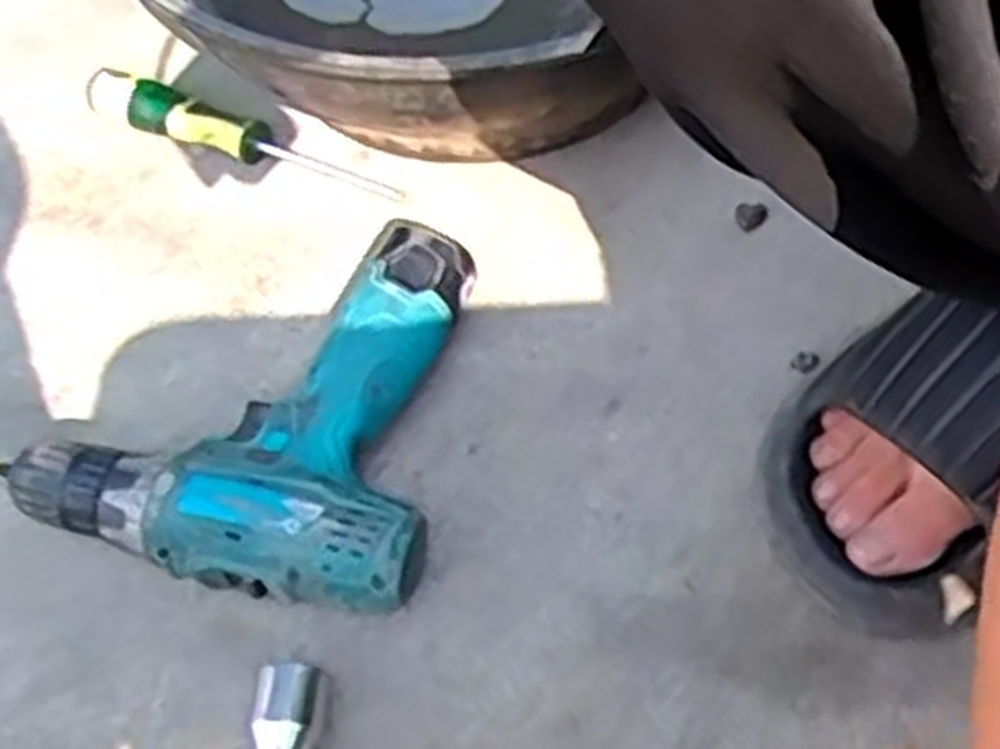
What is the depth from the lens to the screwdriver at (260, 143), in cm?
70.2
